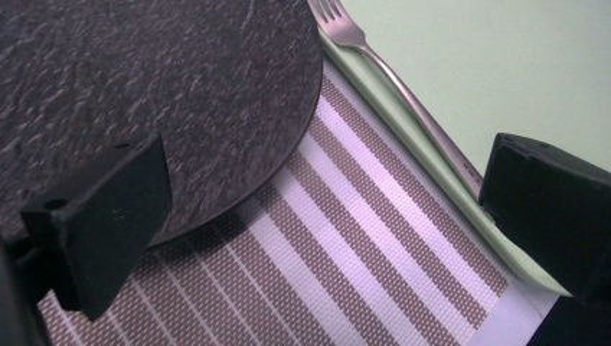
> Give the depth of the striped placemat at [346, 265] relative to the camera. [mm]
151 millimetres
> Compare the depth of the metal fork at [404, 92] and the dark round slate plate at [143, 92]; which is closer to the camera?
the dark round slate plate
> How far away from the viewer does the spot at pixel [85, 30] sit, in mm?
160 millimetres
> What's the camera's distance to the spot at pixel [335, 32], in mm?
198 millimetres
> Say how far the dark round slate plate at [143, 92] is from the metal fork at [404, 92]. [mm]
142 millimetres
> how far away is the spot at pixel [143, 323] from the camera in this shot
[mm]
126 millimetres
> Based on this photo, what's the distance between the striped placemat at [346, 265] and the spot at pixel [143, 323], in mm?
91 millimetres
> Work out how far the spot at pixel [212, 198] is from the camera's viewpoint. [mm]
129 millimetres
